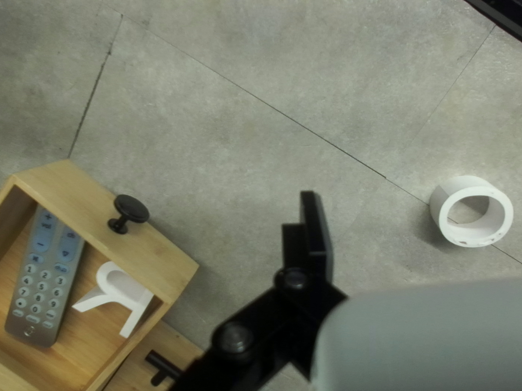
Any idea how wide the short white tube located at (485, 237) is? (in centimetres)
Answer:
~6.5 centimetres
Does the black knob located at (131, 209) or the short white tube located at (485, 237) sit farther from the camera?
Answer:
The short white tube
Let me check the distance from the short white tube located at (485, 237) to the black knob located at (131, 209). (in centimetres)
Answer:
~34.0 centimetres
